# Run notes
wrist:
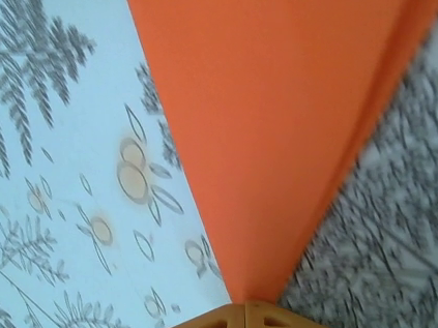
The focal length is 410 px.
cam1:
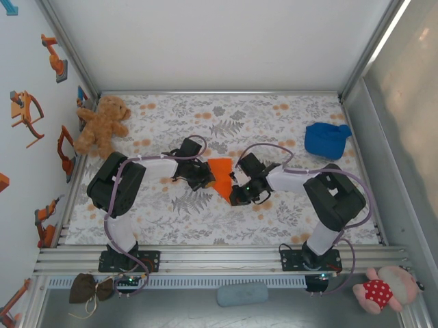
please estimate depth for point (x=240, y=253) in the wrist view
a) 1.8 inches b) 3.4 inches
b)
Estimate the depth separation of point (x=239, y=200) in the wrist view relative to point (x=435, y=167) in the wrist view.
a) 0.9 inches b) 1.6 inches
a)
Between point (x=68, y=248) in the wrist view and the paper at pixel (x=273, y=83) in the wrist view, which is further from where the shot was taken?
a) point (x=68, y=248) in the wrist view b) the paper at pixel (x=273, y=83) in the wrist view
a)
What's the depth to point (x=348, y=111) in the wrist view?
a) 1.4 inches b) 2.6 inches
b)
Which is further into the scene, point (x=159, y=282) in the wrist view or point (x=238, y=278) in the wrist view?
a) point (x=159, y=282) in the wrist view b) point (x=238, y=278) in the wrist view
a)
